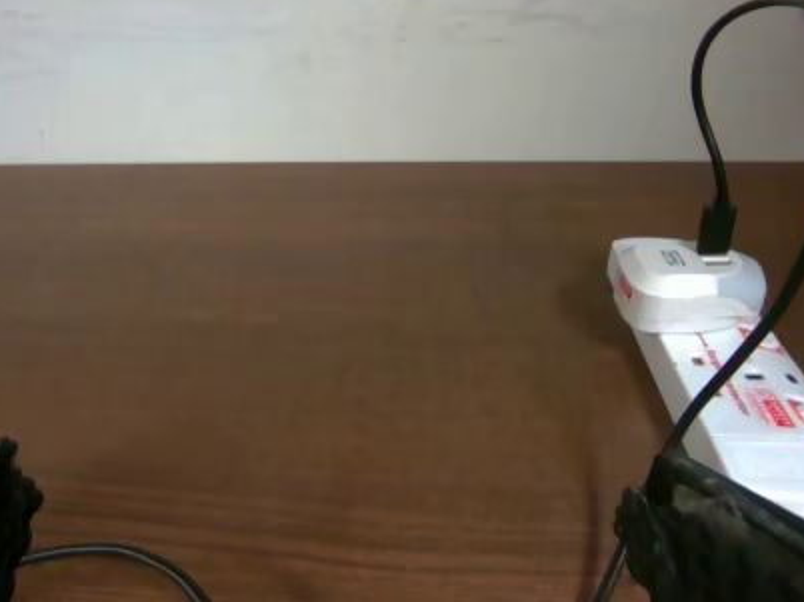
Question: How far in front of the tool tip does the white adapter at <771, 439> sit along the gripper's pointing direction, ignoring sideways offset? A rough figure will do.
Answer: Roughly 147 mm.

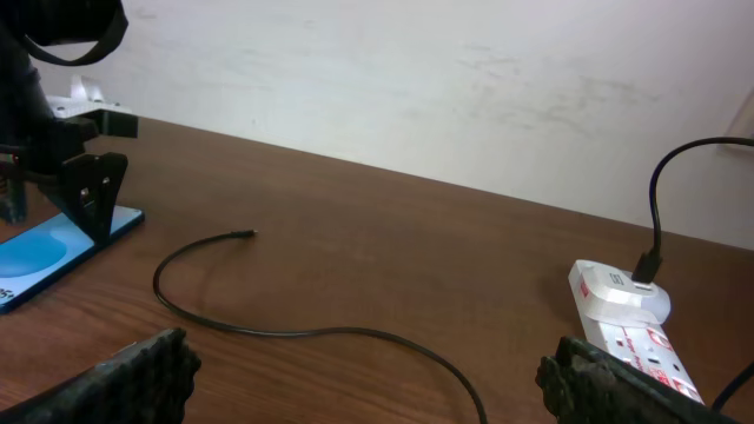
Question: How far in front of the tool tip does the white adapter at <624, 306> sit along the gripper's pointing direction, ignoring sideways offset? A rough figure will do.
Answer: Roughly 190 mm.

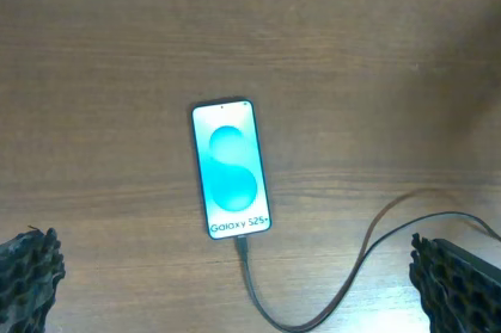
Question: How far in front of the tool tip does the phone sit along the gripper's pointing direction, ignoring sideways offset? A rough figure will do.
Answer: Roughly 304 mm.

